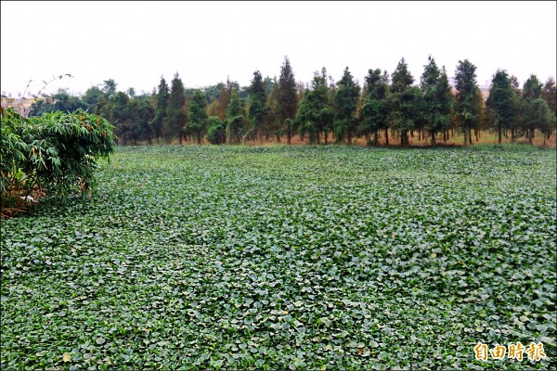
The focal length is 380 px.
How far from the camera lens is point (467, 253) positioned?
6109mm

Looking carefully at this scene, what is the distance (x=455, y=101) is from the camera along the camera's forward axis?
86.5ft

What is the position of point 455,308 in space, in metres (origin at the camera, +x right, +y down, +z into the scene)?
(2.17, 1.51, 4.66)

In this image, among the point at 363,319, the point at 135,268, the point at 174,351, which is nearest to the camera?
the point at 174,351

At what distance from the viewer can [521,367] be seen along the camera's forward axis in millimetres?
3568

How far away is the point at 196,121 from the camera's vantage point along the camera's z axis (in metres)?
34.4

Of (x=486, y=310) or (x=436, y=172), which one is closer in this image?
(x=486, y=310)

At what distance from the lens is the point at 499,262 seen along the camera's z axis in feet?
19.2

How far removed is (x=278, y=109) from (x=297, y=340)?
98.6 ft

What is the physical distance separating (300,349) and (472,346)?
177 cm

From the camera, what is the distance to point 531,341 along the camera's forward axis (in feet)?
13.0

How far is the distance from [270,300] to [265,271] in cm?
76

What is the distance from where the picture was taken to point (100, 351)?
342 centimetres

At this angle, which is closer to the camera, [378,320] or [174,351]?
[174,351]

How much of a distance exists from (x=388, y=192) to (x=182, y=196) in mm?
5368

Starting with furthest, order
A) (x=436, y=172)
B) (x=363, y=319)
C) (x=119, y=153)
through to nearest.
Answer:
1. (x=119, y=153)
2. (x=436, y=172)
3. (x=363, y=319)

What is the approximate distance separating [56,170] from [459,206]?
8.40 metres

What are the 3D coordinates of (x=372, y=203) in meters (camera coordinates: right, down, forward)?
(2.18, 0.42, 8.80)

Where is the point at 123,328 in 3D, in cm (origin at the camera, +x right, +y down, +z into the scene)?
(-152, 141, 374)

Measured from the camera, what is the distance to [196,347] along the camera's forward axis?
3.59 metres

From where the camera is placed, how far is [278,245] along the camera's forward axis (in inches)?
241

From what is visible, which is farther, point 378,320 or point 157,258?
point 157,258

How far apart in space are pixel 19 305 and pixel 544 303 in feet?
20.2
